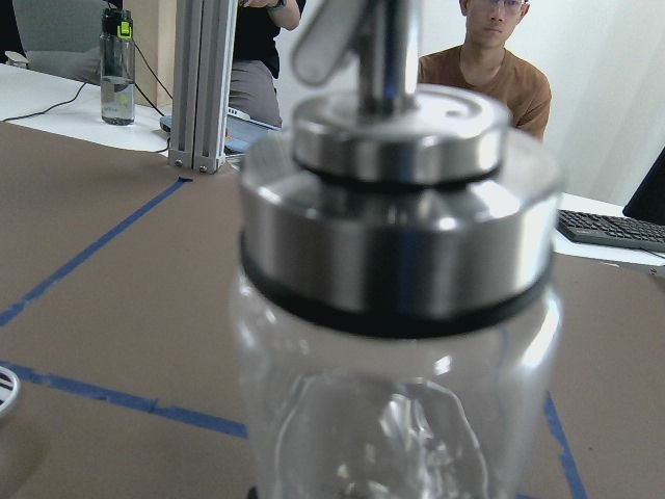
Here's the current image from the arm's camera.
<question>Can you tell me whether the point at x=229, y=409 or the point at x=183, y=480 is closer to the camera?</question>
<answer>point at x=183, y=480</answer>
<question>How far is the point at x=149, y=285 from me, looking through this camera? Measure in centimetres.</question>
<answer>39.8</answer>
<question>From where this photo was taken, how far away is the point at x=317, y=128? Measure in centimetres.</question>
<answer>36.8</answer>
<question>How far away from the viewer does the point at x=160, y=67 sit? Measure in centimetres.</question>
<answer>119.9</answer>
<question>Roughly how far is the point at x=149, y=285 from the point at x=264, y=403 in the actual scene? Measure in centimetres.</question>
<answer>17.0</answer>
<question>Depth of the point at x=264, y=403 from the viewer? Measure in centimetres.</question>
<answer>28.6</answer>
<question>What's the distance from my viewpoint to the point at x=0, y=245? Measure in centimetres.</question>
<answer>40.7</answer>
